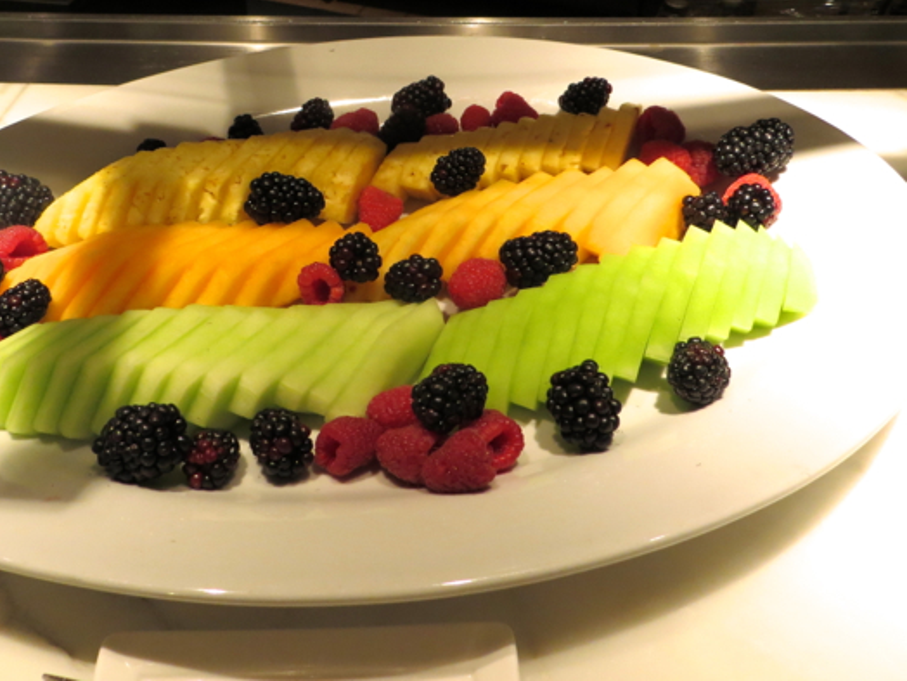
Could you estimate how far the red raspberry at x=459, y=465 is from the camera? Use meters.
0.425

What's the length of the vector from the fruit arrangement at x=366, y=285 to the spot at pixel x=589, y=415? Use meters.
0.128

Could you tell me how far apart the honeydew melon slice at x=636, y=309 and the blackberry at x=142, y=442 really are? Use meters.
0.185

If you stretched a string from the red raspberry at x=459, y=465 straight to the spot at pixel x=734, y=461, how long would it be? Use meters.
0.087

What's the distance from my viewpoint to the blackberry at x=142, y=442? Use meters.
0.431

does the spot at pixel x=308, y=531 sit further than 0.7 m away from the lens
No.

Which object, the spot at pixel x=589, y=415 or the fruit arrangement at x=366, y=285, has more distance to the camera?
fruit arrangement at x=366, y=285

